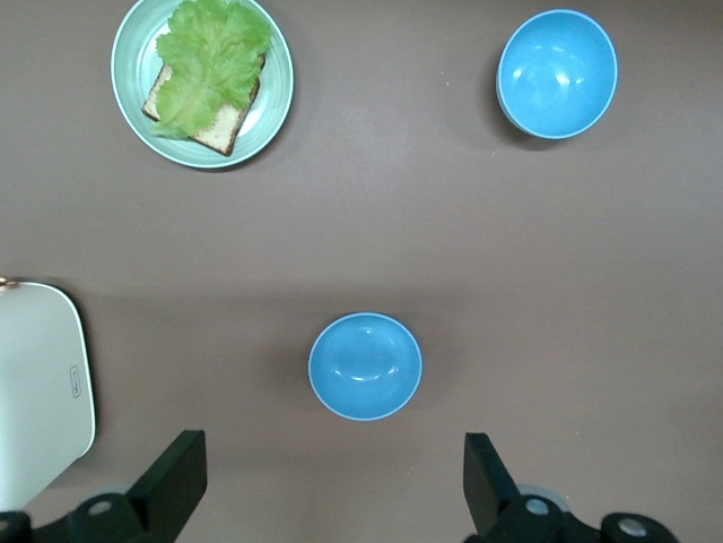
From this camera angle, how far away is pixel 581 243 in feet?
1.826

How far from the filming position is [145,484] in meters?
0.115

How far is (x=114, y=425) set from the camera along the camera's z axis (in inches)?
22.37

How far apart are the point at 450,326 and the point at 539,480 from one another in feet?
0.861

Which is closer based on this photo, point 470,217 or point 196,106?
point 196,106

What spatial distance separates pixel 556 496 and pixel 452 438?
0.178 meters

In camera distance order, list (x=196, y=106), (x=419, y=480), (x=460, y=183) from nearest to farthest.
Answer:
1. (x=196, y=106)
2. (x=460, y=183)
3. (x=419, y=480)

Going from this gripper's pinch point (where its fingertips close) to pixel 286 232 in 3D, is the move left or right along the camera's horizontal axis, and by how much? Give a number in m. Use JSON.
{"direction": "left", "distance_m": 0.086}

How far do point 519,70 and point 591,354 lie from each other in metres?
0.374

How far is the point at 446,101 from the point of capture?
52.1 centimetres

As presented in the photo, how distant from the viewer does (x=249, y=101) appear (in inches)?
19.25

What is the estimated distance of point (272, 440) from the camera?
1.910 ft

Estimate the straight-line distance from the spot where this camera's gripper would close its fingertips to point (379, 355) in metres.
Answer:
0.395

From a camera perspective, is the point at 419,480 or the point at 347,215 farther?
the point at 419,480

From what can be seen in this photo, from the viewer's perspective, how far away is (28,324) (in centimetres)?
45.6

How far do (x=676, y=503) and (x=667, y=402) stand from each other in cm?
16.0

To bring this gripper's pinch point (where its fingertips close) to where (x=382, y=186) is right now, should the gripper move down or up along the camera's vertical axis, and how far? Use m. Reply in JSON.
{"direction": "up", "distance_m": 0.172}

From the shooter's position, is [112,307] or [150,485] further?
[112,307]

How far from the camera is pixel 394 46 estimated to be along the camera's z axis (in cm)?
50.8

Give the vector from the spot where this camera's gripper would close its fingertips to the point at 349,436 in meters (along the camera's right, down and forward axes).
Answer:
(-0.010, 0.152, 0.422)

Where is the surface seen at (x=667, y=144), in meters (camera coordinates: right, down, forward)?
(0.377, -0.165, 0.541)

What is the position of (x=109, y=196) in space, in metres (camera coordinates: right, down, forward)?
(-0.307, -0.096, 0.520)

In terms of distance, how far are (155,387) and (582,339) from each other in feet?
1.846

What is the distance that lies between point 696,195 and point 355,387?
49.8 cm

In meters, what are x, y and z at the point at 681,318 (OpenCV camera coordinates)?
(0.423, 0.056, 0.580)

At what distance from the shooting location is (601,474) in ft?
2.012

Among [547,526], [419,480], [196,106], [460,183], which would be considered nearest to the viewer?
[547,526]
